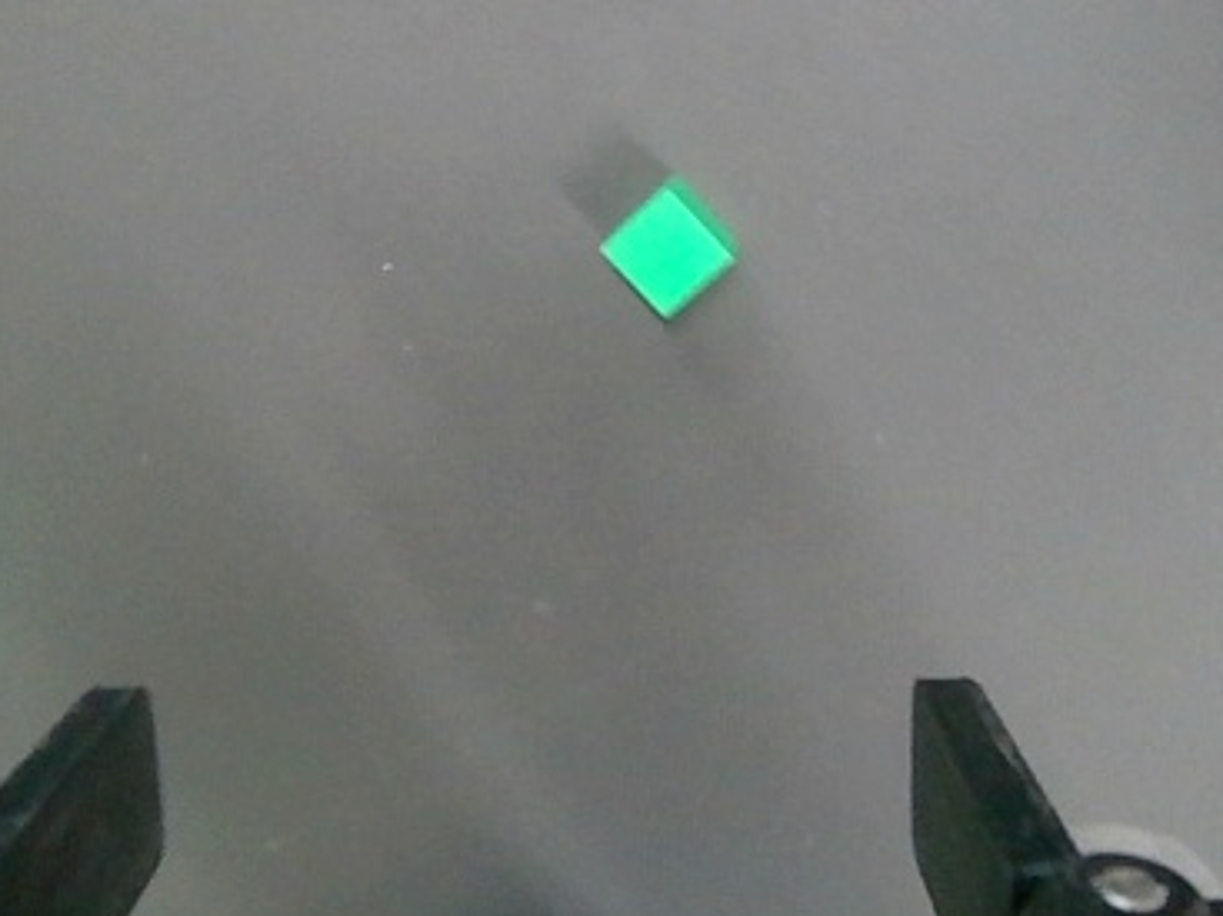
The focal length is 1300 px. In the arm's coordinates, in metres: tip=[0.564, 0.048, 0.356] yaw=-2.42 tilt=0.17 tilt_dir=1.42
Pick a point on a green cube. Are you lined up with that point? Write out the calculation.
Green cube: at (671, 248)
Going straight down, the gripper lands at: (703, 277)
Offset right in the image ≈ -0.013 m
Offset up in the image ≈ 0.011 m
Image right, in the arm's axes = (cos(yaw), sin(yaw)) = (cos(-2.42), sin(-2.42)) = (-0.751, -0.661)
Image up, in the arm's axes = (-sin(yaw), cos(yaw)) = (0.661, -0.751)
Move = offset right · image right + offset up · image up = -0.013 · (-0.751, -0.661) + 0.011 · (0.661, -0.751) = (0.017, 0.000) m
Target = tip + move = (0.564, 0.048) + (0.017, 0.000) = (0.581, 0.048) m
Distance to move = √(0.017² + 0.000²) = 0.017 m
Lined up (within 0.02 m)? 0.017 < 0.02, so yes
